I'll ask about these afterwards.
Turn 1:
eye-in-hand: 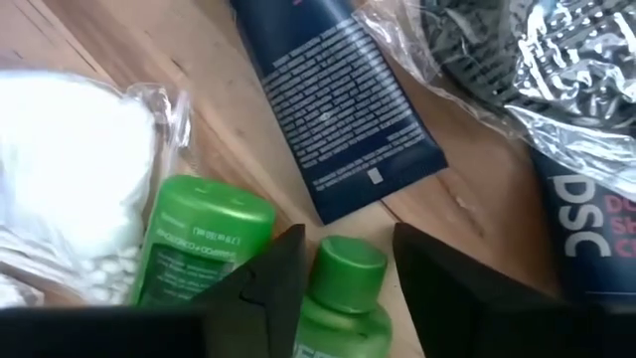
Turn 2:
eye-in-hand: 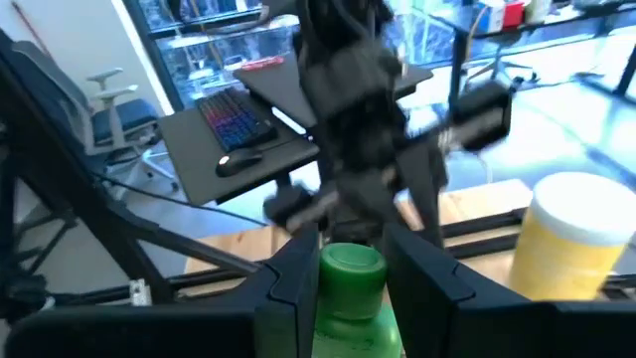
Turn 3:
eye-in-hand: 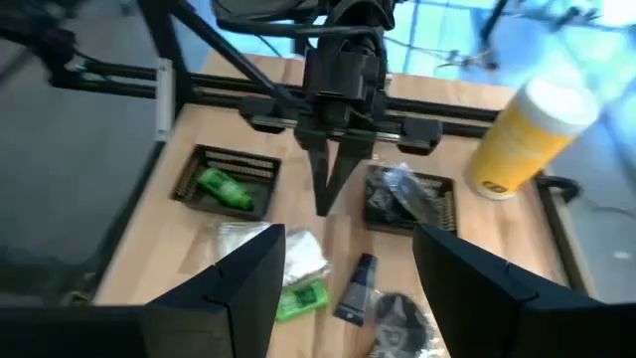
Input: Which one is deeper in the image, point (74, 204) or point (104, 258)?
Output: point (74, 204)
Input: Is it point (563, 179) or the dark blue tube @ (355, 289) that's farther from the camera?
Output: point (563, 179)
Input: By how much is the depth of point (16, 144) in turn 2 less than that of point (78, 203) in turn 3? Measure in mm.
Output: 1066
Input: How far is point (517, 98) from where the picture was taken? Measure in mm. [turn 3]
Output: 487
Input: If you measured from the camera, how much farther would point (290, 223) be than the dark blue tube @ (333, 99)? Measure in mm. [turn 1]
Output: 23
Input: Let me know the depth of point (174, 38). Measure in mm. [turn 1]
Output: 118
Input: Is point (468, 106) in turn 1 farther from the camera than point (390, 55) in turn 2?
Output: no
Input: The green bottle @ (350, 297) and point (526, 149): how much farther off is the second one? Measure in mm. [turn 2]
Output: 2149
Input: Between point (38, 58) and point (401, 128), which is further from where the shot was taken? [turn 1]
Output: point (38, 58)
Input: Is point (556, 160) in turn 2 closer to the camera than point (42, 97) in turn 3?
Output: no
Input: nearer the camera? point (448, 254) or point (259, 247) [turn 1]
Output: point (448, 254)
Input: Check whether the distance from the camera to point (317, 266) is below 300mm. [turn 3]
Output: no
